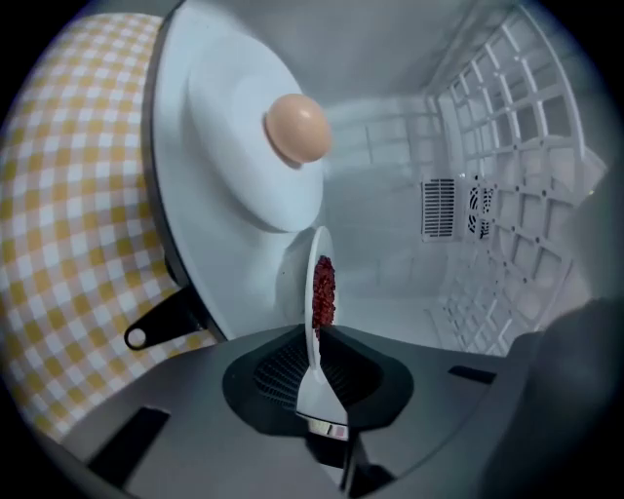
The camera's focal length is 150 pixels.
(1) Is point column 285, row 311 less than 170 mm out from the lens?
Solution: Yep
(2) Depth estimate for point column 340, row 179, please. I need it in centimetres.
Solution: ~20.9 cm
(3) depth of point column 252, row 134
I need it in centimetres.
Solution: ~6.6 cm
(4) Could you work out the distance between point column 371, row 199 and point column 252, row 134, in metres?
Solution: ~0.186 m
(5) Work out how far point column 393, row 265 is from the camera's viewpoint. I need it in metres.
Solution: ~0.233 m
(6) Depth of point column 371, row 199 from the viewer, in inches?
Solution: ~8.1 in
